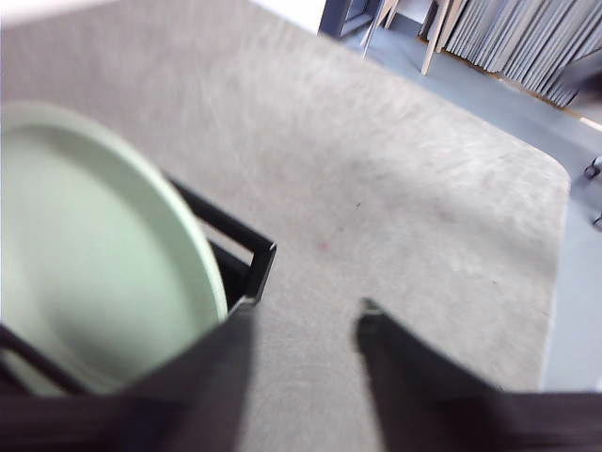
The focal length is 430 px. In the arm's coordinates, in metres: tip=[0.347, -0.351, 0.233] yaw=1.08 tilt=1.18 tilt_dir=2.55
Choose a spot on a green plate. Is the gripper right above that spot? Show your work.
Green plate: pixel (86, 255)
Spot straight below the gripper: below the image
Error right in the image ~ -0.118 m
Error up in the image ~ 0.110 m
Image right, in the arm's axes = (cos(yaw), sin(yaw)) = (cos(1.08), sin(1.08)) = (0.471, 0.882)
Image up, in the arm's axes = (-sin(yaw), cos(yaw)) = (-0.882, 0.471)
Move = error right * image right + error up * image up = -0.118 * (0.471, 0.882) + 0.110 * (-0.882, 0.471) = (-0.153, -0.052) m
New position = tip + move = (0.347, -0.351) + (-0.153, -0.052) = (0.194, -0.403) m
Distance to move = sqrt((-0.153)**2 + (-0.052)**2) = 0.162 m
Lined up (within 0.02 m)? 0.162 >= 0.02, so no
